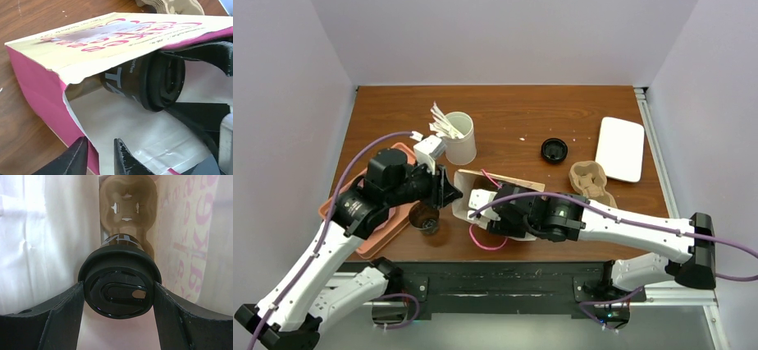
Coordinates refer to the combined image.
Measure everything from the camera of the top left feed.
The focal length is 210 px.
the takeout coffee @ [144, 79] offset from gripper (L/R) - right: 2 inches
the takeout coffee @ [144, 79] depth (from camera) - 10 inches
